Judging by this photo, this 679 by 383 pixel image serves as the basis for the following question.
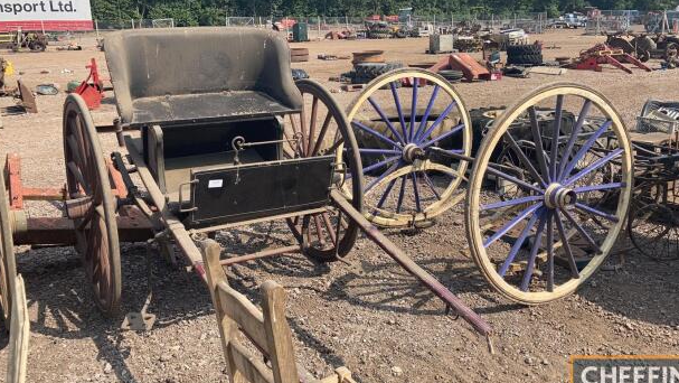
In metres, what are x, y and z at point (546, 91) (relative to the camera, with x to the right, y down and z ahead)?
(1.40, -0.68, 4.10)

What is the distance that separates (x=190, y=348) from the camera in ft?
13.3

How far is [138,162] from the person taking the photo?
4.55 m

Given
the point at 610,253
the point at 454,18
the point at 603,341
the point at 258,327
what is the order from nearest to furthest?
the point at 258,327
the point at 603,341
the point at 610,253
the point at 454,18

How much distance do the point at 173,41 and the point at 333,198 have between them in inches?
68.8

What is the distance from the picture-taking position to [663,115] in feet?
25.5

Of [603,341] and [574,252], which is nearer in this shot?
[603,341]

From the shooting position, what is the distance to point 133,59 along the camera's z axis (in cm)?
465

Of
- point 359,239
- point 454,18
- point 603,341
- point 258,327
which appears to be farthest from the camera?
point 454,18

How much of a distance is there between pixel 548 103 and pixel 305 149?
9.49 m

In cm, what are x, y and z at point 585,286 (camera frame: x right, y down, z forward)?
(199, 77, 486)

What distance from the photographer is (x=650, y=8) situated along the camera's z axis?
7669cm

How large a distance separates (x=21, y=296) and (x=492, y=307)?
314 centimetres

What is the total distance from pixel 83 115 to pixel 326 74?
17.2 m

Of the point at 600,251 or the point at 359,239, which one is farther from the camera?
the point at 359,239

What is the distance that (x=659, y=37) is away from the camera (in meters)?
24.9

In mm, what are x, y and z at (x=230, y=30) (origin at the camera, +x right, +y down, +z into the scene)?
(-876, -1298, 4980)

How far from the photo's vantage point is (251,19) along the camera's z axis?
161 feet

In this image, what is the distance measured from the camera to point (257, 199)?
4193 mm

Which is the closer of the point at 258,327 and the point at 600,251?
the point at 258,327

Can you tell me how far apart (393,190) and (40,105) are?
35.0ft

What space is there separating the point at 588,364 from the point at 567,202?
3.84 feet

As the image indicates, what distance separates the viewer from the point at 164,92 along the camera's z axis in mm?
4817
